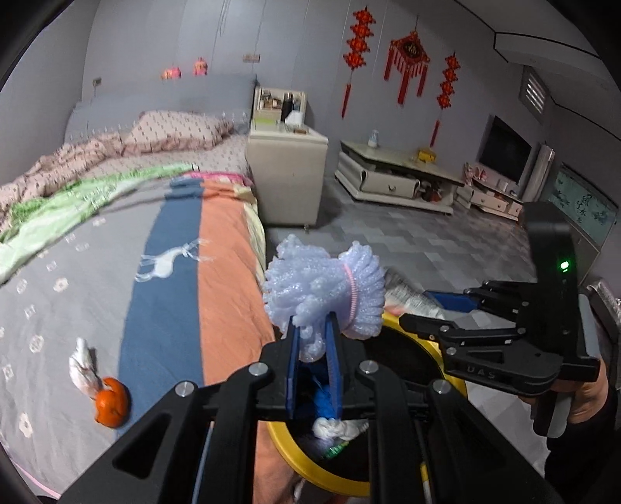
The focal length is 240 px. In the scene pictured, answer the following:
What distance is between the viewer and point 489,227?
8.247ft

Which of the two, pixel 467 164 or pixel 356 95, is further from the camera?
pixel 467 164

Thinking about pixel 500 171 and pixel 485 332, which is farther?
pixel 500 171

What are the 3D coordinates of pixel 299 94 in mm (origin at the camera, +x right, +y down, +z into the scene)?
(-95, -1514, 1725)

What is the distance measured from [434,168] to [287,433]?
2712 millimetres

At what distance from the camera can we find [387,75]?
72.64 inches

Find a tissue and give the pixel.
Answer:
(84, 366)

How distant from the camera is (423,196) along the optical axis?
2.266 m

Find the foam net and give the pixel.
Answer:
[324, 291]

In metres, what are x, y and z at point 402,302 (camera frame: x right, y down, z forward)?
(0.086, 0.036, 0.209)

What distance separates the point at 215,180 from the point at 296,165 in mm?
674

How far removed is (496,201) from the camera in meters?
2.903

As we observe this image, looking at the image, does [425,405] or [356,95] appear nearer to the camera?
[425,405]

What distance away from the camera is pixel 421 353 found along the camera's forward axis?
0.329 metres

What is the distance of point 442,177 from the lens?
2.020m

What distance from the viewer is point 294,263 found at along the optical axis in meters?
0.137

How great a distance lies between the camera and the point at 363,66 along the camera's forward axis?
1763mm

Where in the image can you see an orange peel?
(112, 401)

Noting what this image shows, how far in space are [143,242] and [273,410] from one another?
53.6cm

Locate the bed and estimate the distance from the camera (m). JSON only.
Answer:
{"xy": [117, 271], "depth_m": 0.365}

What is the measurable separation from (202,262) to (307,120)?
2.222 m
